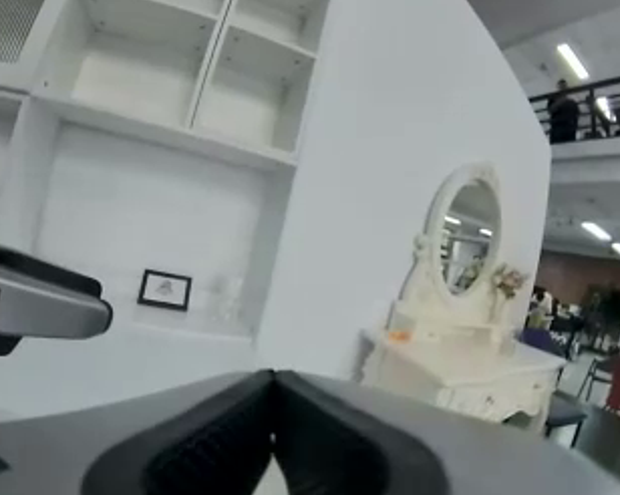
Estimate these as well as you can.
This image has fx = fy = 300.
Q1. Report the depth value at the spot at [49, 379]. In cm, please. Round it. Reply in plain English.
A1. Measured from the camera, the spot at [49, 379] is 62 cm away.

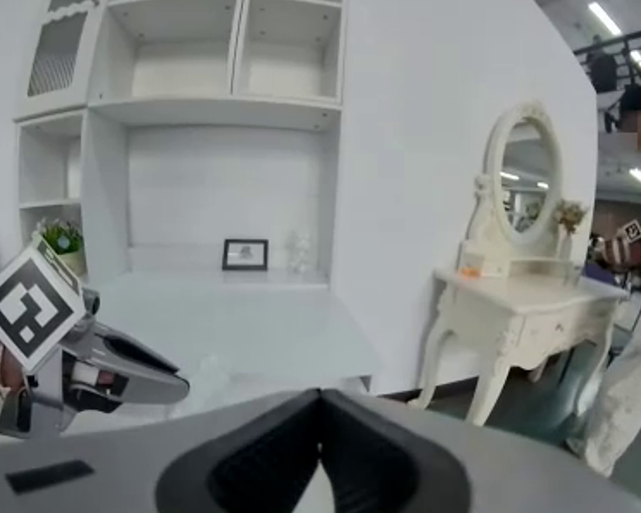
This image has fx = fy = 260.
Q2. Report the depth value at the spot at [235, 260]. In cm, please. Round it. Reply in plain English.
A2. Measured from the camera, the spot at [235, 260] is 85 cm away.

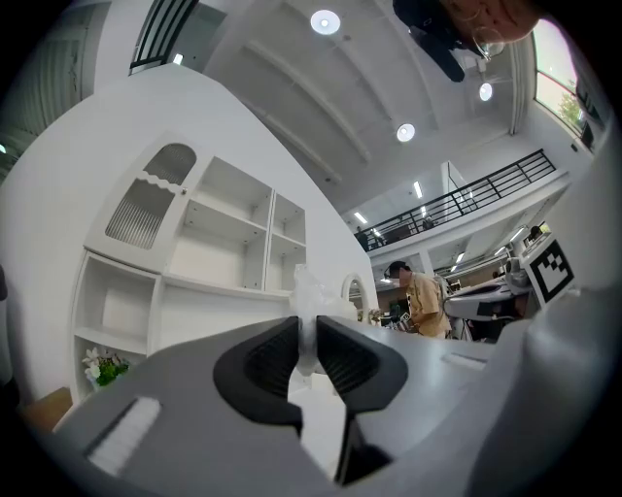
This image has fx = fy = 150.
Q3. Report the depth value at the spot at [318, 236]. In cm, please. Round it. Reply in plain English.
A3. Measured from the camera, the spot at [318, 236] is 154 cm away.

